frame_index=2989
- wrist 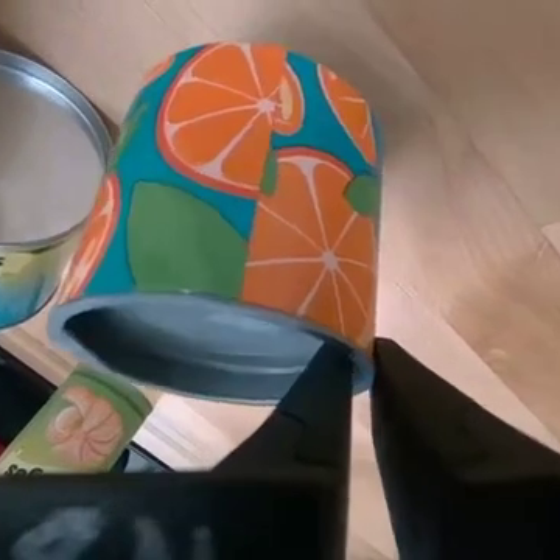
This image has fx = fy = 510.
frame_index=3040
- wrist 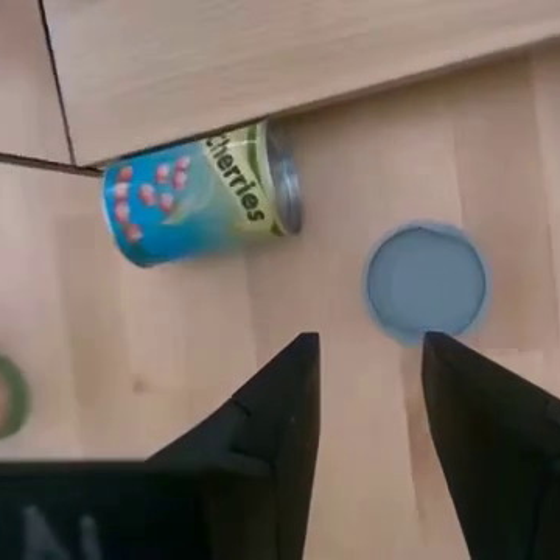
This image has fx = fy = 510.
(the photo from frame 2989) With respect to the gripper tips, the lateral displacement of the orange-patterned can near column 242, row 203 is 2.3 centimeters to the left.
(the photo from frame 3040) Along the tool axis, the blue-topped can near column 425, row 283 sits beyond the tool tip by 14.7 centimeters.
